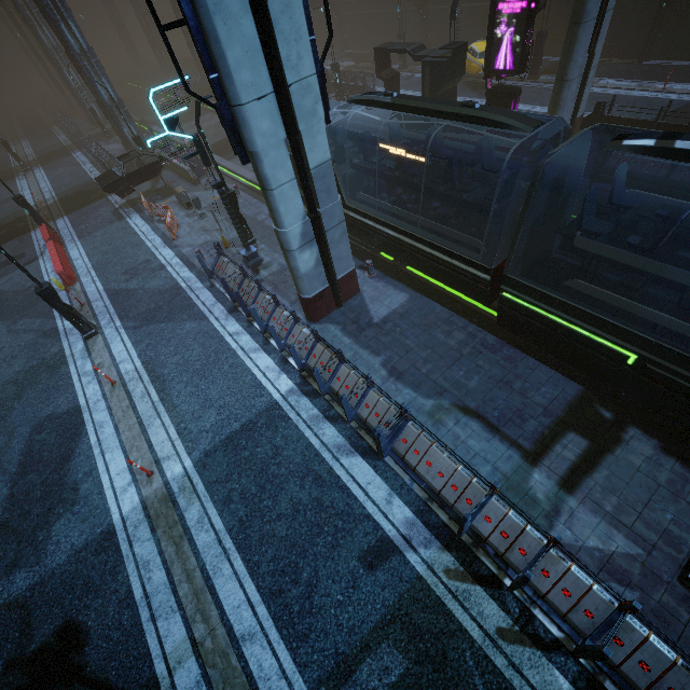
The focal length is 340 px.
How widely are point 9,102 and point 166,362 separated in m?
85.5

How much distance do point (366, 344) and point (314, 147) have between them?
18.6 feet

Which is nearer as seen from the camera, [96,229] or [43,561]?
[43,561]

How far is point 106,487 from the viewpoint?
31.1 feet

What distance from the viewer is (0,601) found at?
809 cm

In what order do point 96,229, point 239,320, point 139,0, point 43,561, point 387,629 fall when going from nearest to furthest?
point 387,629, point 43,561, point 239,320, point 96,229, point 139,0

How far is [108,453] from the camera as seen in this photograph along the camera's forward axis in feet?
33.4

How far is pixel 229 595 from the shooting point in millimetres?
7336

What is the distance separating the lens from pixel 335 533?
25.3ft

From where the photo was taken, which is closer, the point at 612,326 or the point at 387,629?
the point at 387,629

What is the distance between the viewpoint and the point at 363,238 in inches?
523

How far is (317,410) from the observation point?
9.83 metres

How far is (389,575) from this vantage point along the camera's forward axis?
705cm

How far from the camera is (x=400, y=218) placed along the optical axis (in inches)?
461

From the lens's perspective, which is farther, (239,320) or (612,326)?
(239,320)

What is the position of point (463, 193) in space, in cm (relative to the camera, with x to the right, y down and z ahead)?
(319, -409, 931)

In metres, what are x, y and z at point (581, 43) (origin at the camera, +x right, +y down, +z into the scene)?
(9.07, -11.55, 13.22)

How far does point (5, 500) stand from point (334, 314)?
1104 cm

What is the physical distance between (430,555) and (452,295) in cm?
880

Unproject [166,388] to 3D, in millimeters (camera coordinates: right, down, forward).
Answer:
(-5895, 1443, 11398)

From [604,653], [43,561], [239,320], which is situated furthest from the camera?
[239,320]

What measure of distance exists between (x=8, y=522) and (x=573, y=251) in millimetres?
17331

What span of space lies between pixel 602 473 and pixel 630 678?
3416 mm
